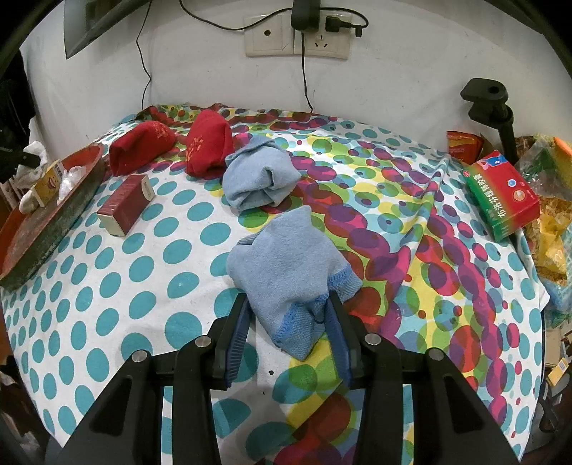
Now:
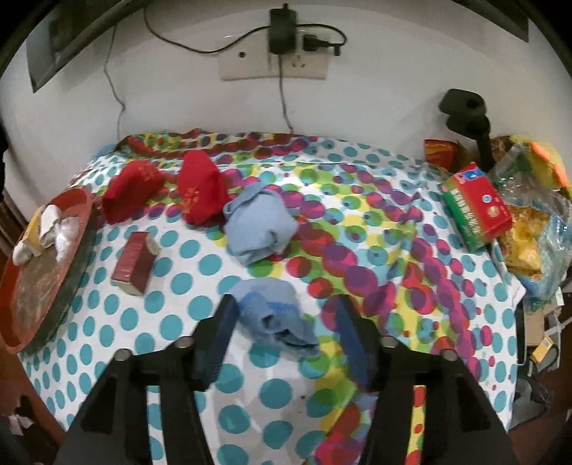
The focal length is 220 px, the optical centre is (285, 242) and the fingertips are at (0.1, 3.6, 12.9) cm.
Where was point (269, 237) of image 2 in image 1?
[264, 176]
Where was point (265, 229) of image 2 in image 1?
[261, 168]
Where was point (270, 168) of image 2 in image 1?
[282, 134]
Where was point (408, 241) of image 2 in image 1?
[426, 209]
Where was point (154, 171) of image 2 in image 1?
[168, 131]
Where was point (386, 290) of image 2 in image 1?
[399, 255]
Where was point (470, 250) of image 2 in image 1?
[494, 239]
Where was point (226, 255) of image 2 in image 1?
[219, 204]
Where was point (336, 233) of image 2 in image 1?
[345, 196]
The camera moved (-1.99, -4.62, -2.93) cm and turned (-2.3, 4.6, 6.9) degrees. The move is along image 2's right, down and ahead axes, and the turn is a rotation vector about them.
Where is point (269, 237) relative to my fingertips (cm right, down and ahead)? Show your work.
Same point in image 1: (264, 176)
Lens distortion: small
Corrected for the turn = (264, 176) rotated by (2.3, -4.6, -6.9) degrees = (237, 170)
Parallax in y = 170 − 237 = -67 px
Pixels from centre = 170 − 242 = -72 px
Depth = (focal length × move down − pixels from centre × move ahead) / parallax = (220 × (-4.62) − (-72) × (-2.93)) / (-67) = (-1016.4 − 210.96) / (-67) = -1227.36 / (-67) = 18.3 cm
Right of the camera = (x − centre x) × depth / focal length = (269 − 285) × 18.3 / 220 = -1.3 cm
Down from the camera = (y − centre y) × depth / focal length = (237 − 242) × 18.3 / 220 = -0.4 cm
Offset = (right, down, depth) − fingertips = (-1.3, -0.4, 18.3) − (0.1, 3.6, 12.9) = (-1.4, -4.0, 5.4) cm
Would closing now pinch that exact spot? no
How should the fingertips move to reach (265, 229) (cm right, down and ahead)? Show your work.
Same point in image 1: (261, 168)
Lens distortion: small
Corrected for the turn = (261, 168) rotated by (2.3, -4.6, -6.9) degrees = (233, 162)
Parallax in y = 162 − 229 = -67 px
Pixels from centre = 162 − 242 = -80 px
Depth = (focal length × move down − pixels from centre × move ahead) / parallax = (220 × (-4.62) − (-80) × (-2.93)) / (-67) = (-1016.4 − 234.4) / (-67) = -1250.8 / (-67) = 18.7 cm
Right of the camera = (x − centre x) × depth / focal length = (265 − 285) × 18.7 / 220 = -1.7 cm
Down from the camera = (y − centre y) × depth / focal length = (229 − 242) × 18.7 / 220 = -1.1 cm
Offset = (right, down, depth) − fingertips = (-1.7, -1.1, 18.7) − (0.1, 3.6, 12.9) = (-1.8, -4.7, 5.8) cm
Would closing now pinch that exact spot? no
